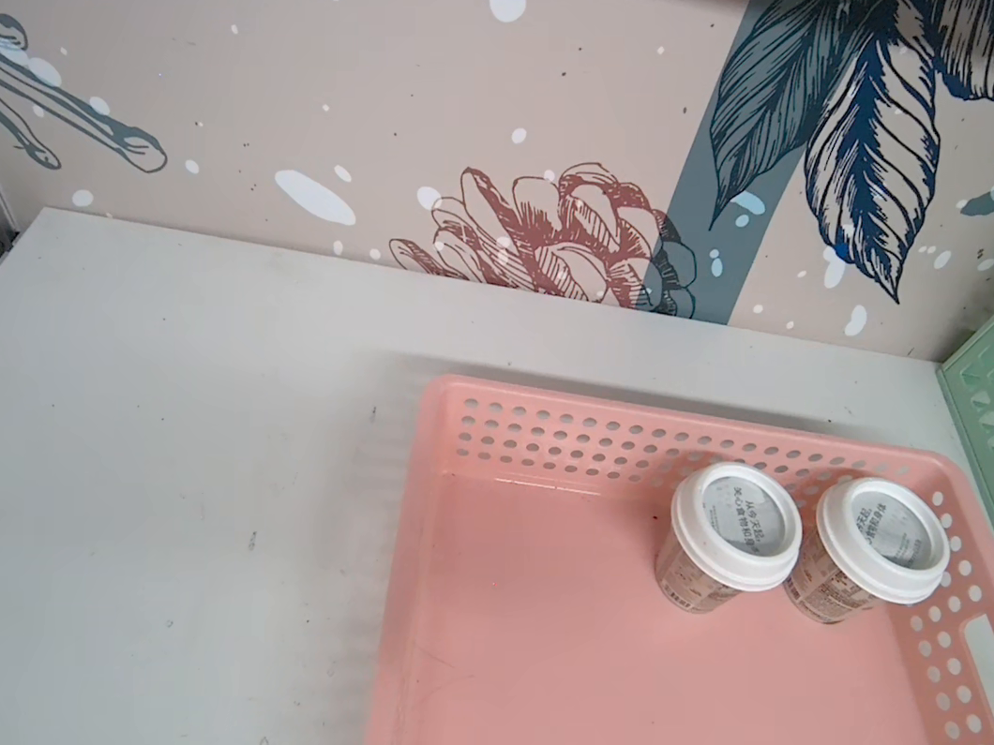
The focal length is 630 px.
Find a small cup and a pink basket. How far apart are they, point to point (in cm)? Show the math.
Small cup: pixel (732, 525), depth ≈ 36.1 cm
Pink basket: pixel (594, 736), depth ≈ 35.1 cm
Gap across the image ≈ 13.5 cm
Depth gap = 36.1 - 35.1 = 1.0 cm
Straight-line distance = sqrt(gap across the image^2 + depth gap^2) = sqrt(13.5^2 + 1.0^2) = 13.5 cm
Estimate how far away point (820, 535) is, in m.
0.369
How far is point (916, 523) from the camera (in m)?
0.371
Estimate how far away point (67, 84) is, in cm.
45.0
